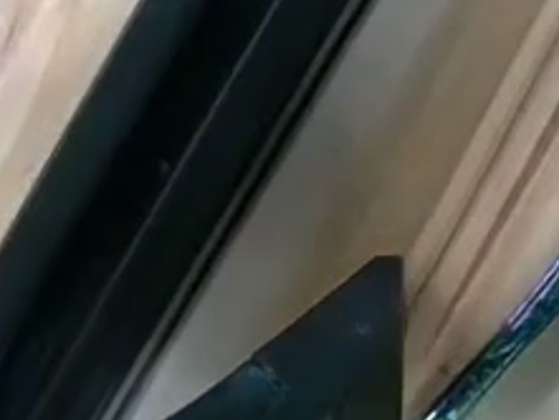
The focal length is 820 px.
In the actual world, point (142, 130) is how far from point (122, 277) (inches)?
0.7 inches
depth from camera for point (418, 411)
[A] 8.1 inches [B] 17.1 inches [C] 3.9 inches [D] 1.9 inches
C
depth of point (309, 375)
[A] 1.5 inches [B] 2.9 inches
B
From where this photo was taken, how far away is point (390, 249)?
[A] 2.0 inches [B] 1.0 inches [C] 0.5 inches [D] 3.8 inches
D
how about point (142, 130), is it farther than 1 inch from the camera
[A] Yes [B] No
A
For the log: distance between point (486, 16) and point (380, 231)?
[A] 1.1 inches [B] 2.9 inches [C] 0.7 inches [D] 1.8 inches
A
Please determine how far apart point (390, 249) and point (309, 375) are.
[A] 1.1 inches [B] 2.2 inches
A
